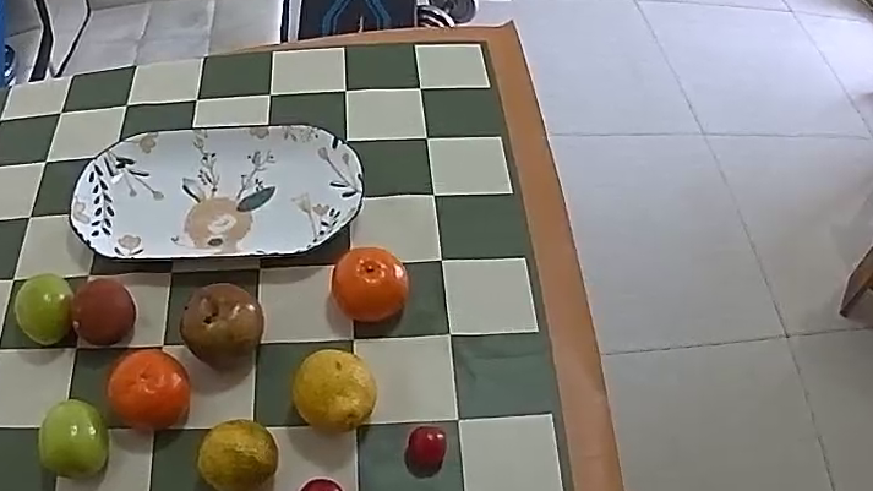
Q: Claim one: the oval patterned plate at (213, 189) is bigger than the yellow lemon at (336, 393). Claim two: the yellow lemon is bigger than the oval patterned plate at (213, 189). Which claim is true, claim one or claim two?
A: claim one
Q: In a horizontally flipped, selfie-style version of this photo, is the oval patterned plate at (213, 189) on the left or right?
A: right
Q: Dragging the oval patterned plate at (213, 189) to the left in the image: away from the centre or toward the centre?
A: away from the centre
